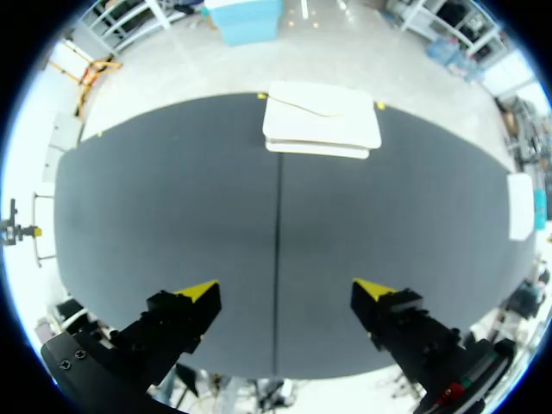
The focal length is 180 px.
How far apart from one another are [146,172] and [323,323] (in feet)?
1.692

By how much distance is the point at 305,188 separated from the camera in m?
0.328

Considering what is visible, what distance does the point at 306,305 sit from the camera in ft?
1.074

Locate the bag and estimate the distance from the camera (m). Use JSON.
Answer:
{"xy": [321, 120], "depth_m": 0.266}

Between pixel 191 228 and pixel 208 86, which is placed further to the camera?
pixel 208 86

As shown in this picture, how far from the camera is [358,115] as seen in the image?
267 millimetres

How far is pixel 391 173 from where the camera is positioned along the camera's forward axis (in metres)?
0.328

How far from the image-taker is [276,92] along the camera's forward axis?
267 millimetres

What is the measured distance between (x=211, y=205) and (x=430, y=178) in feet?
1.609

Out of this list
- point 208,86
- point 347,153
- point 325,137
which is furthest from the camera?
point 208,86

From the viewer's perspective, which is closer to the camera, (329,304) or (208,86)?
(329,304)

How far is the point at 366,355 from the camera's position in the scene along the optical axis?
12.85 inches

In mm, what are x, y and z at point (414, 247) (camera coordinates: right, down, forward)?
(288, 75, 327)

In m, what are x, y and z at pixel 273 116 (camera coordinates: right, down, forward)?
(-0.017, -0.157, 0.265)

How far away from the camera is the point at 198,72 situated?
1.081 metres

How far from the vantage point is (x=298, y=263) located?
32.8 centimetres

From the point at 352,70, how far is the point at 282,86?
140.2cm

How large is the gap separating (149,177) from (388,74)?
6.358 ft
